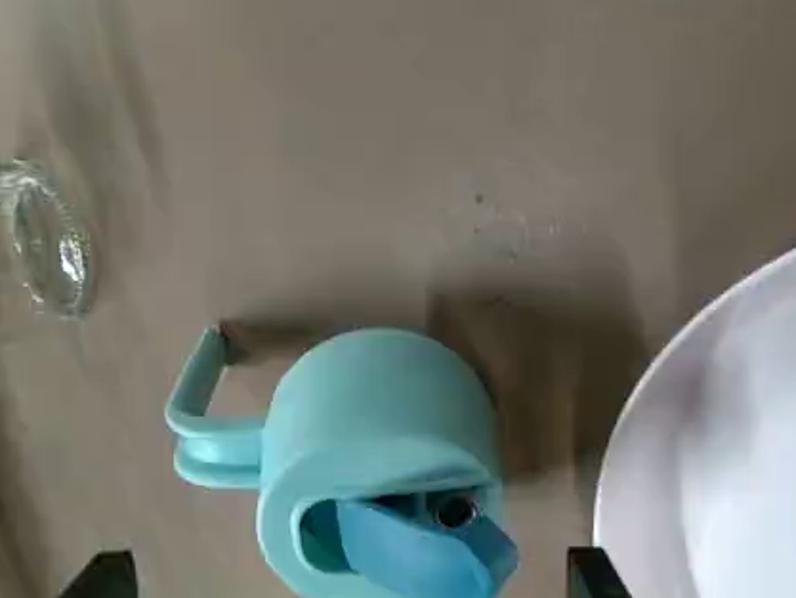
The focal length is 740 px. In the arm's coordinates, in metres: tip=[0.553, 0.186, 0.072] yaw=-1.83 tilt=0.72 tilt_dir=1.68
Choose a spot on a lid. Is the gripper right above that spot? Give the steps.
Lid: pixel (367, 465)
Where the gripper would land: (383, 536)
Offset right in the picture ≈ -0.007 m
Offset up in the picture ≈ 0.013 m
Picture right, in the arm's axes = (cos(yaw), sin(yaw)) = (cos(-1.83), sin(-1.83)) = (-0.256, -0.967)
Picture up, in the arm's axes = (-sin(yaw), cos(yaw)) = (0.967, -0.256)
Move = offset right · picture right + offset up · picture up = -0.007 · (-0.256, -0.967) + 0.013 · (0.967, -0.256) = (0.014, 0.003) m
New position = tip + move = (0.553, 0.186) + (0.014, 0.003) = (0.567, 0.189) m
Distance to move = √(0.014² + 0.003²) = 0.014 m
Lined up (within 0.02 m)? 0.014 < 0.02, so yes
